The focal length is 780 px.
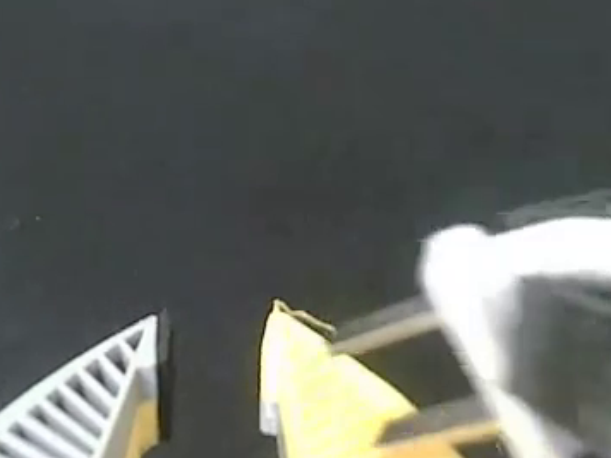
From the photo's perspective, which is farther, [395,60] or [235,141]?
[395,60]

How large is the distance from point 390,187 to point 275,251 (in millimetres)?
52

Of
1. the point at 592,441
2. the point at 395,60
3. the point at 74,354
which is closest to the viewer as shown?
the point at 592,441

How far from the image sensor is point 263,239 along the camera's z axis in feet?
0.907

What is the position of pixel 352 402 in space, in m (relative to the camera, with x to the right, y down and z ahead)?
(0.006, 0.024, 0.109)

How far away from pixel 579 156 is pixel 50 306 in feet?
0.666

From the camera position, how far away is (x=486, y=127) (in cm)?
31.7

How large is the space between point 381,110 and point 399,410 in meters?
0.222

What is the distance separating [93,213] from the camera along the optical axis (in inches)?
10.84

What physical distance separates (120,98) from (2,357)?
0.118m

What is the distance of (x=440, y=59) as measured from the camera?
336 mm

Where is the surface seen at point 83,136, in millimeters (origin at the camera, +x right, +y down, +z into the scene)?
(-86, -36, 295)

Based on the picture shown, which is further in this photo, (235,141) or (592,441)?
(235,141)

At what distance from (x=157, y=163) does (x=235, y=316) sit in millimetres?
71

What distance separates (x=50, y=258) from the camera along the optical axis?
263 millimetres

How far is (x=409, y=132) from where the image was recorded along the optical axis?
31.1 cm

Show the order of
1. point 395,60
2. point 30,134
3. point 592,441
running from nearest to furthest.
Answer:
point 592,441, point 30,134, point 395,60

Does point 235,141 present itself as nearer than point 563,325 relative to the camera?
No

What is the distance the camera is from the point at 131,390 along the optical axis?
108mm

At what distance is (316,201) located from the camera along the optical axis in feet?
0.945

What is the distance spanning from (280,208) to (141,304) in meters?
0.063

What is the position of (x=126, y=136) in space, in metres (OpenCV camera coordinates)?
(-0.069, -0.036, 0.297)

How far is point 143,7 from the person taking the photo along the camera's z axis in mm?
339
